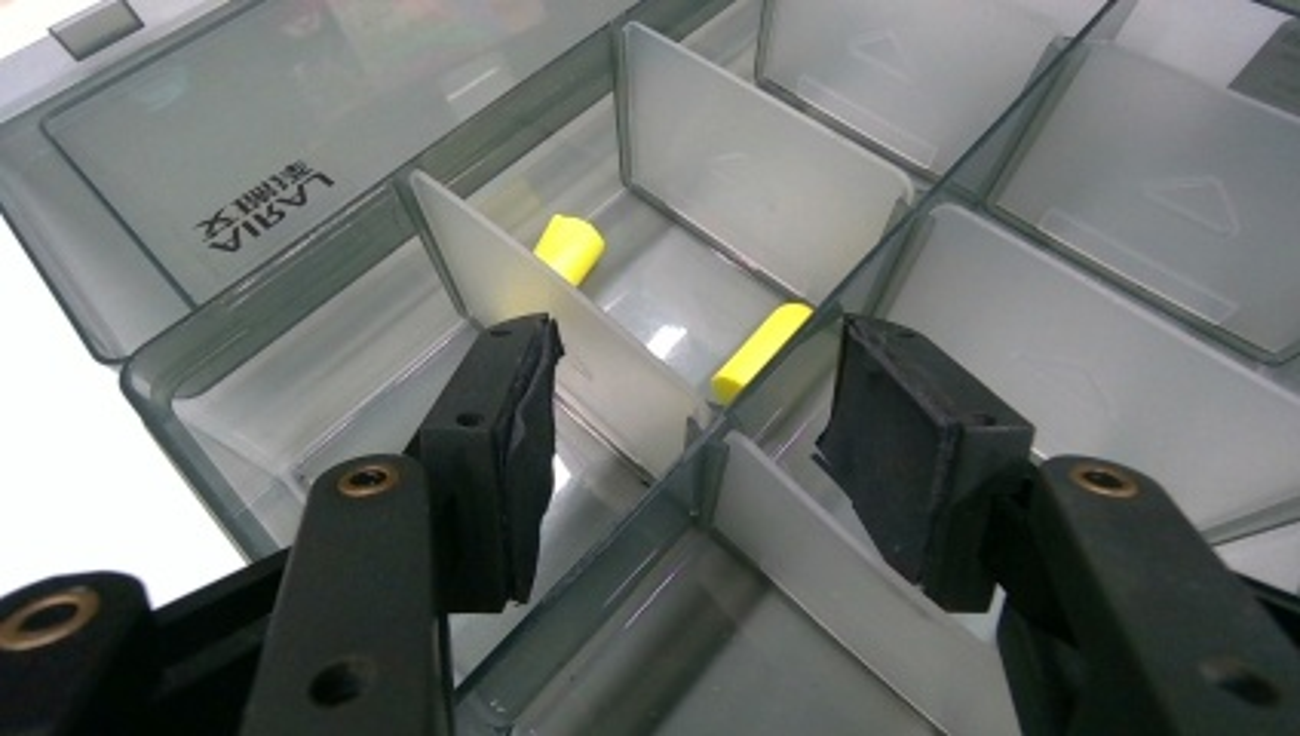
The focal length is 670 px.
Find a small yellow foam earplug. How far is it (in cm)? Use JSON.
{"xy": [571, 246], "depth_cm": 13.4}
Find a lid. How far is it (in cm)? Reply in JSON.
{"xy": [191, 142], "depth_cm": 16.7}
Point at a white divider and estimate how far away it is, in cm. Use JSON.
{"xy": [633, 397], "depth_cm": 9.3}
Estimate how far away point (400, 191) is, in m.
0.106
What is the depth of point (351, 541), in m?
0.050
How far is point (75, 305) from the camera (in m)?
0.145
